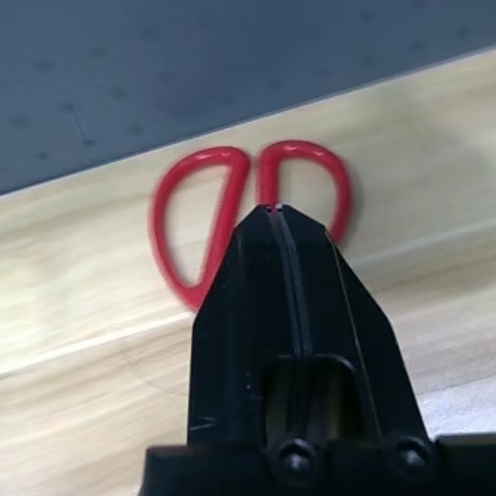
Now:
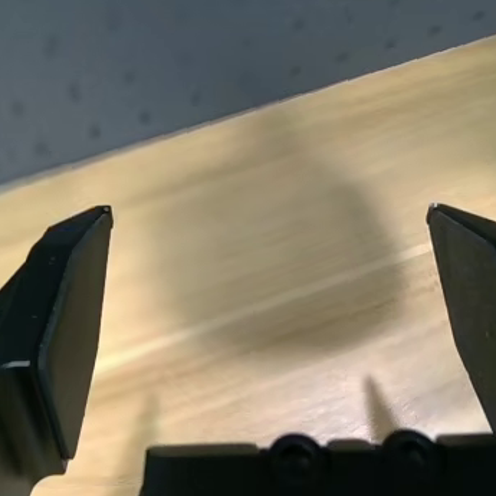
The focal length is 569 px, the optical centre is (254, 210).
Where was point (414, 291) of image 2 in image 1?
out of view
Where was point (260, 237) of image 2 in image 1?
[386, 193]
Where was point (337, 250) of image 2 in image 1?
[460, 205]
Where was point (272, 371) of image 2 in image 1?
[401, 308]
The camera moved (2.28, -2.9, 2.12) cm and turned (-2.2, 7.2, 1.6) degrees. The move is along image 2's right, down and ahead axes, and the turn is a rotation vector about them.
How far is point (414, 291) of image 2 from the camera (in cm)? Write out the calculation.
Match in image 1: out of view, so can't triangulate
Depth ≈ 21.2 cm
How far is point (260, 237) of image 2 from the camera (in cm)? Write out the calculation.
Match in image 1: (386, 193)
Lens distortion: small
Without the rotation = (386, 193) rotated by (2.2, -7.2, -1.6) degrees = (312, 169)
Disparity in y = 169 - 237 = -68 px
Pixels from centre = 169 - 210 = -41 px
Depth = (focal length × move down - pixels from centre × move ahead) / disparity = (569 × (-2.9) - (-41) × 2.12) / (-68) = (-1650.1 - (-86.92)) / (-68) = -1563.18 / (-68) = 23.0 cm
